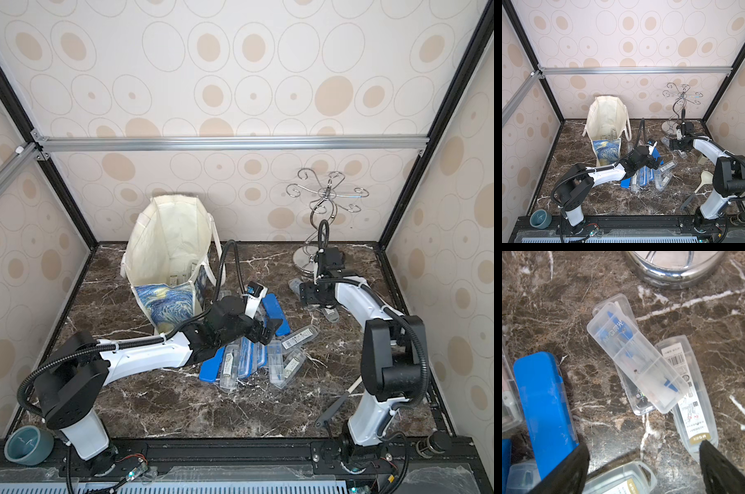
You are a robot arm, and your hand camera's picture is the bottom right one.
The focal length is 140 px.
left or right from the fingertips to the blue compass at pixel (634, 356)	left
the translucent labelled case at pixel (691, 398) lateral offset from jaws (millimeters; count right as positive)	55
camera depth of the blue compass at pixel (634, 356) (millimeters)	144
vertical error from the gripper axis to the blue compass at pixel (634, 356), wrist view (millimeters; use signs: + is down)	-37
